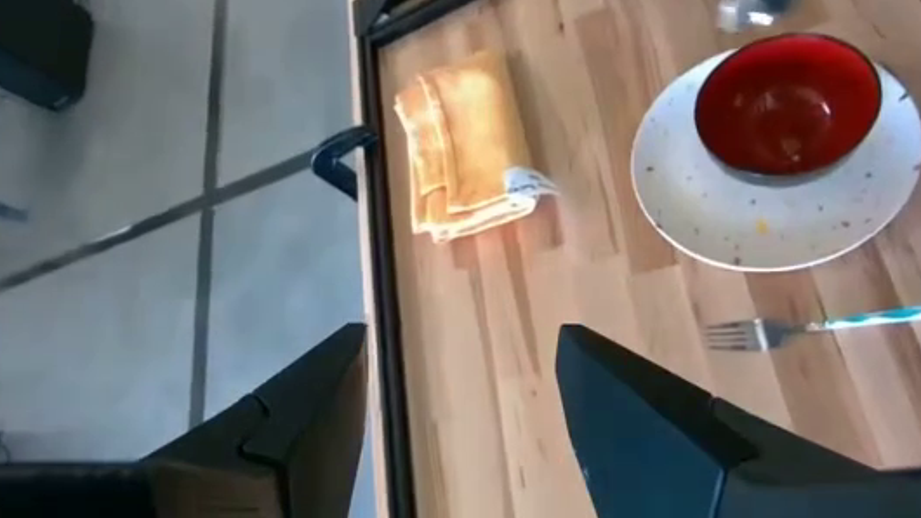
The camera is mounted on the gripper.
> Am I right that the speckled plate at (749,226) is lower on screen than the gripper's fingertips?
No.
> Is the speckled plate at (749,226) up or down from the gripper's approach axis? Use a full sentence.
In the gripper's frame, pointing straight at the speckled plate at (749,226) requires the gripper to move down.
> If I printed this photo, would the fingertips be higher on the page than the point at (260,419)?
Yes.
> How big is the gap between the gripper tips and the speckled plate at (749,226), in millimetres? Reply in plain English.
Straight-line range from the fingertips to the speckled plate at (749,226): 432 mm.
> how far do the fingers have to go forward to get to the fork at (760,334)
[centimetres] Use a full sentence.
The fingertips would draw even with the fork at (760,334) after a forward move of 28.7 cm.
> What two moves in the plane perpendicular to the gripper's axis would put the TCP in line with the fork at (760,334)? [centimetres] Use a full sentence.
The sideways and vertical offset from the gripper's axis to the fork at (760,334) is 24.8 cm to the right and 14.8 cm down.
